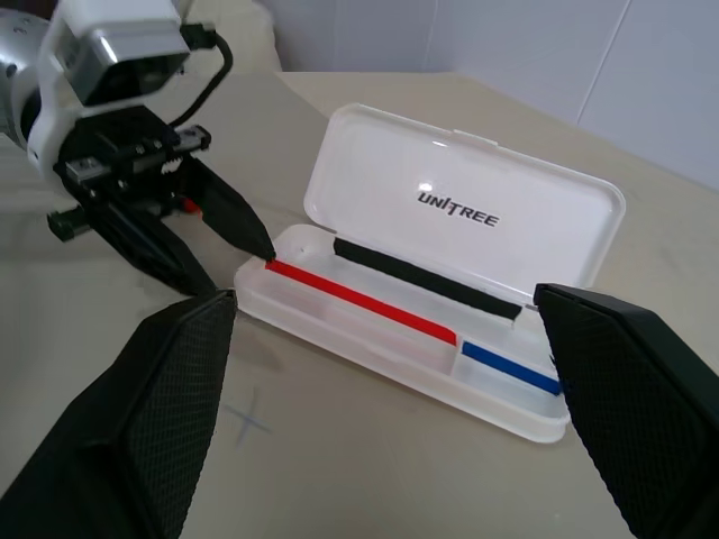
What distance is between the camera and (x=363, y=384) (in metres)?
0.253

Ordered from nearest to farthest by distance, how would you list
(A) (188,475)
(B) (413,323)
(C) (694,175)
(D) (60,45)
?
(A) (188,475)
(D) (60,45)
(B) (413,323)
(C) (694,175)

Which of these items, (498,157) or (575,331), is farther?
(498,157)

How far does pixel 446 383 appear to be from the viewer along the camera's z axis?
238 mm

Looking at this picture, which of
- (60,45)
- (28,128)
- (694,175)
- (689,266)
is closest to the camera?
(60,45)

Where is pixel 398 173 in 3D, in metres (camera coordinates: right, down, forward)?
(0.031, -0.066, 0.312)

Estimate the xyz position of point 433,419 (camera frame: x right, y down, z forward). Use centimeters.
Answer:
(4.3, 8.2, 24.0)

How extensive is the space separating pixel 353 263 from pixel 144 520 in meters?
0.275

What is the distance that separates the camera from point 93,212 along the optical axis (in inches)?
8.66

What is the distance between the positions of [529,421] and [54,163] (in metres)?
0.275

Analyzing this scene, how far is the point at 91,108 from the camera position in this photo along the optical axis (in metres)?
0.209

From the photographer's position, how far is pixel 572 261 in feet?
0.968

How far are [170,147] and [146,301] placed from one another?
0.327 feet

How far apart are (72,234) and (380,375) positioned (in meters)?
0.181

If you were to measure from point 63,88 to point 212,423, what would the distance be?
0.610 feet

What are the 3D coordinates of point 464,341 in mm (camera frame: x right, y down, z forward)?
(70, 47, 282)

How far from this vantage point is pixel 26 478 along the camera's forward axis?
0.177 feet

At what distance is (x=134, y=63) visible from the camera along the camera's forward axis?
182 millimetres

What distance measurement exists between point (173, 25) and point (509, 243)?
0.232m

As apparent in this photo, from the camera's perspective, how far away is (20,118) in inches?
8.68

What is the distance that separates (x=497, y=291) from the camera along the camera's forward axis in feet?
1.004

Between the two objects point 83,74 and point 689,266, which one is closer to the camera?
point 83,74
